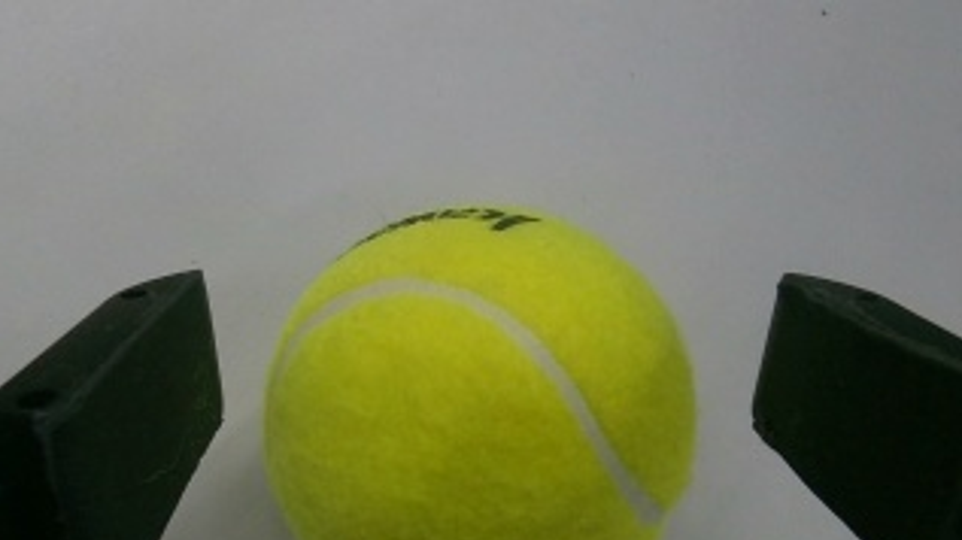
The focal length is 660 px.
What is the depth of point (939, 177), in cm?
20.1
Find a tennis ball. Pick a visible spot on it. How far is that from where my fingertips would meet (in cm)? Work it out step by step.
Where the fingertips would meet: pixel (474, 335), depth ≈ 10.8 cm
Tennis ball: pixel (481, 414), depth ≈ 7.8 cm
Ahead = object depth - fingertip depth = 7.8 - 10.8 = -3.0 cm
Right of the fingertips ≈ -0.1 cm
Down from the fingertips ≈ 1.1 cm
Total distance = sqrt(ahead^2 + right^2 + down^2) = sqrt((-3.0)^2 + (-0.1)^2 + 1.1^2) = 3.2 cm
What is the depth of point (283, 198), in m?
0.148
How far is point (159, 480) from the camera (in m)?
0.082
